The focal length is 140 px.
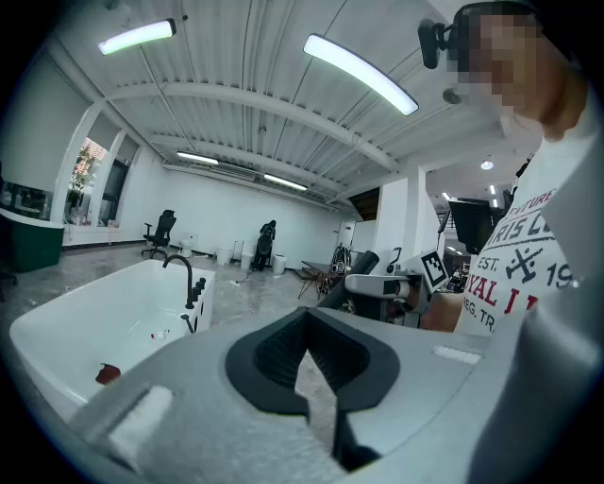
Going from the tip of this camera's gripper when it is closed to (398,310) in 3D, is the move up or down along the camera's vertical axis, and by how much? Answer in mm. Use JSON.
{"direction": "down", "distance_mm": 66}

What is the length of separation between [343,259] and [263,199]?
140.33 inches

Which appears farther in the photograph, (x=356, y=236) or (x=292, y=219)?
(x=292, y=219)

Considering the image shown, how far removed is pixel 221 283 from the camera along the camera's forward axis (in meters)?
2.472

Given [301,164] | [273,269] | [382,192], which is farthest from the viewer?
[273,269]

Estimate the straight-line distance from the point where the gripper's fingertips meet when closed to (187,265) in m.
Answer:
0.885

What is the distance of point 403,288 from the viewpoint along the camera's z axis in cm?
18.3

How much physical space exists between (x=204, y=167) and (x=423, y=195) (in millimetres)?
5442

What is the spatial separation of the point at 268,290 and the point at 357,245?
8.774 feet

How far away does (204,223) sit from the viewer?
3941mm

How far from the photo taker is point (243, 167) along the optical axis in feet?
11.275

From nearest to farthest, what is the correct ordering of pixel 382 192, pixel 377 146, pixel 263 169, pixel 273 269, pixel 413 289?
pixel 413 289 → pixel 377 146 → pixel 382 192 → pixel 263 169 → pixel 273 269

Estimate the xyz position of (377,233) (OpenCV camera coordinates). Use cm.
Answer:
(155.2, -11.0, 277.1)

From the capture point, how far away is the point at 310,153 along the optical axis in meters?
2.706

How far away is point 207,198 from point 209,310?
3971 millimetres

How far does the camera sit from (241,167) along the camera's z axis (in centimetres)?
340.7

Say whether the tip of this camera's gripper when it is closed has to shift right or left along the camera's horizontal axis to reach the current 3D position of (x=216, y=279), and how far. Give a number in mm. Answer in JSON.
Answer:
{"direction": "left", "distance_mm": 1771}

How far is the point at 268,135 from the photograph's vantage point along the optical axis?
7.617 ft

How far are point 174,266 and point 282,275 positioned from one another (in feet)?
10.456

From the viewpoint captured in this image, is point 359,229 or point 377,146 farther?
point 359,229

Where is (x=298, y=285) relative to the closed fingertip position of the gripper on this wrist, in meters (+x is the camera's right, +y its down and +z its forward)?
(-0.135, 1.166, 3.491)

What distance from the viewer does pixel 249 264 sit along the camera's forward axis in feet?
12.856

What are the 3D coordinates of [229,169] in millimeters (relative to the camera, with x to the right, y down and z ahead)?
(-2116, -1970, 3589)

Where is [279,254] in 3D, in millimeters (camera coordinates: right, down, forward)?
(-824, 571, 4866)

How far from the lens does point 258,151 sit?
115.62 inches

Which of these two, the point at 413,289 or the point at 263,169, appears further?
the point at 263,169

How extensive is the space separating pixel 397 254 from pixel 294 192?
374.1 centimetres
